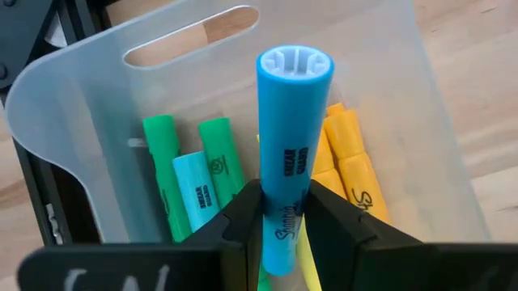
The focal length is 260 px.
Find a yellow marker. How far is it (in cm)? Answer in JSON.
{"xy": [341, 124], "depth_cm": 13.9}
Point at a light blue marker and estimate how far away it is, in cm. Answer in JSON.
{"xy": [189, 164], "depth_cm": 14.4}
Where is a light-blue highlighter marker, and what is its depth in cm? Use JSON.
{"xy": [295, 68], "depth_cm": 6.5}
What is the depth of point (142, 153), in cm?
17.1
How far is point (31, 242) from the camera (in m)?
0.186
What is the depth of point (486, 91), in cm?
14.6
